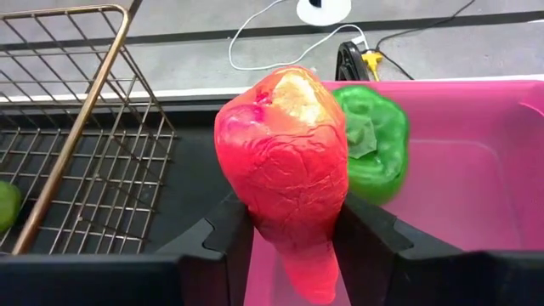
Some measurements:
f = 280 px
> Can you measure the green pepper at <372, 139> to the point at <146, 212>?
8.0 inches
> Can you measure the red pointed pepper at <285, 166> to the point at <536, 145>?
8.1 inches
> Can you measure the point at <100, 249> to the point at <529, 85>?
13.7 inches
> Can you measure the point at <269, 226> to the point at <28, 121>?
14.3 inches
